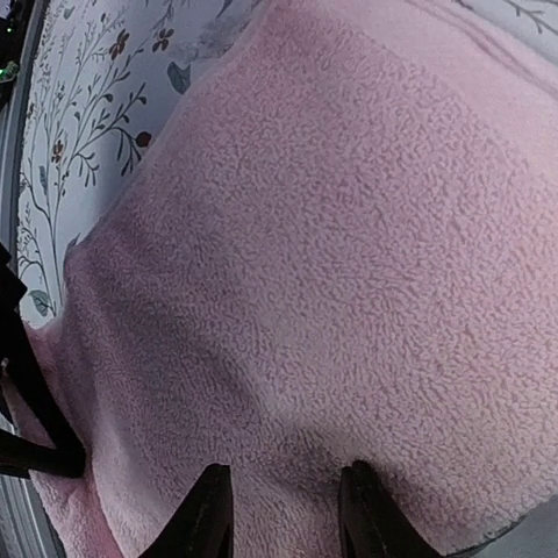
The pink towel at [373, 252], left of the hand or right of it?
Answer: Looks like right.
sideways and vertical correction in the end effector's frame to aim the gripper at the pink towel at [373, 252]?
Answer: You'd move 0.9 in to the right and 2.0 in up.
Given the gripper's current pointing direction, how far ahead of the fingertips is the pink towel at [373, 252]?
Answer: Something like 1.2 in.
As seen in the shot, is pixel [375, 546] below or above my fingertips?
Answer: In the shot, pixel [375, 546] is below the fingertips.
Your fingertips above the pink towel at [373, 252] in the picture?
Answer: No.
